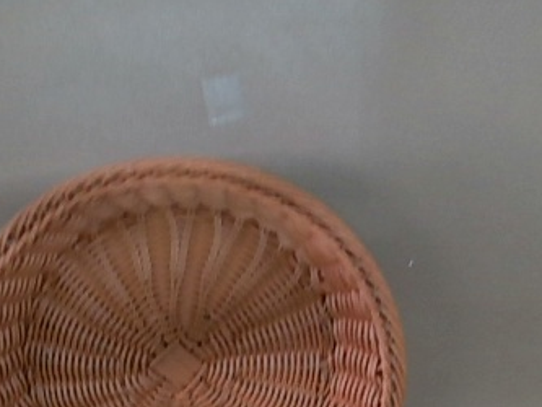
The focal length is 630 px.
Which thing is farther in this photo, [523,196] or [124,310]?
[523,196]

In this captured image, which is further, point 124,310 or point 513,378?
point 513,378

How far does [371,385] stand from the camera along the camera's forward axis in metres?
0.422

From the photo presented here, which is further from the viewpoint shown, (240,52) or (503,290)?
(503,290)

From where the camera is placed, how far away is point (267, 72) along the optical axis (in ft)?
1.411

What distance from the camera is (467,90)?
1.469 ft

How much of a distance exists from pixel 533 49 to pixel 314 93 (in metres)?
0.149

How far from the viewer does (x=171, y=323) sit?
0.436 metres

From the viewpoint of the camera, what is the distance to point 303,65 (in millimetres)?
432

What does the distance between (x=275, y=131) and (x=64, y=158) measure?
5.72 inches

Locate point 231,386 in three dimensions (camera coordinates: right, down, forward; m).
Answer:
(-0.028, 0.133, 0.447)

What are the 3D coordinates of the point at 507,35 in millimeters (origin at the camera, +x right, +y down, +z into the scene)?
(156, -111, 445)

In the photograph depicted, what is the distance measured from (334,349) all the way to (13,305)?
0.223 meters

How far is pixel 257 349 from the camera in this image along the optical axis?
1.463ft

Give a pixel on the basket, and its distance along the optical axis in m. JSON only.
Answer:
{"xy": [174, 362], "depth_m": 0.439}

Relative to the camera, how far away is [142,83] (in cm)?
42.1

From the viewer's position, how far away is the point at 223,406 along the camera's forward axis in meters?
0.449

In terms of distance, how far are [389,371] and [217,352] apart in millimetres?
120
